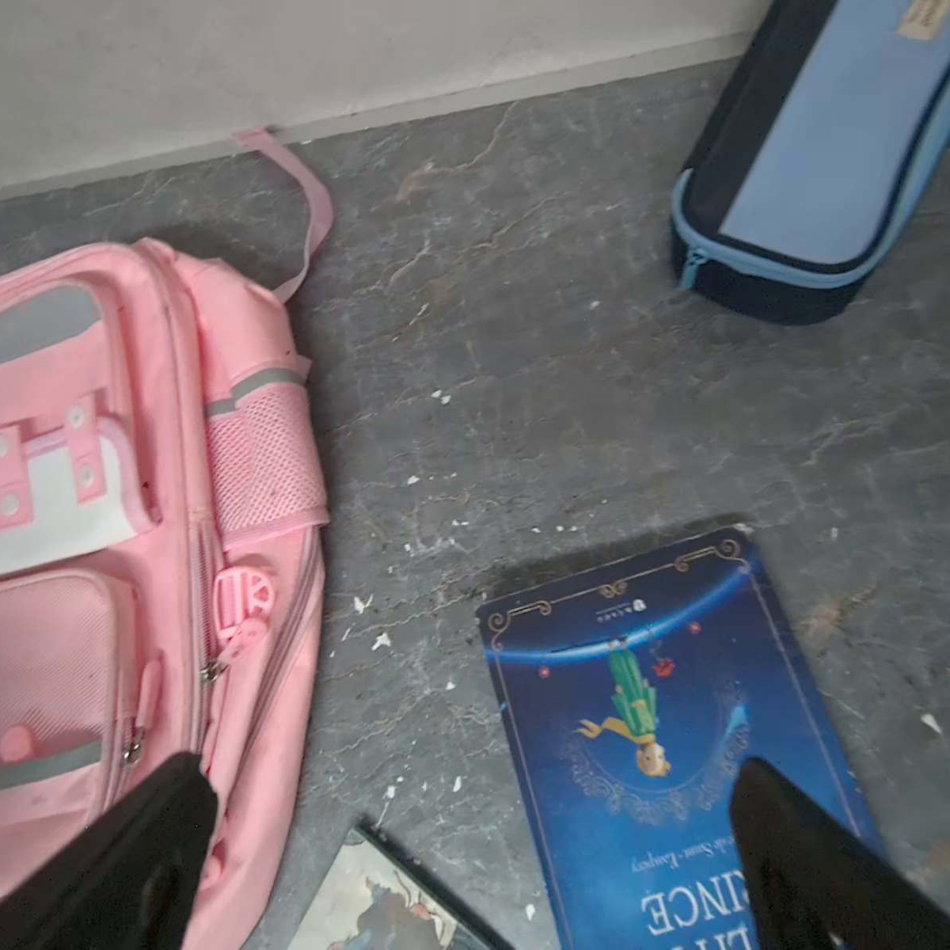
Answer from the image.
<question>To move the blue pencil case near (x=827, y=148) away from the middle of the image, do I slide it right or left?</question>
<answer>right</answer>
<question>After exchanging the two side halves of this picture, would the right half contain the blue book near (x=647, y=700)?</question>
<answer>no</answer>
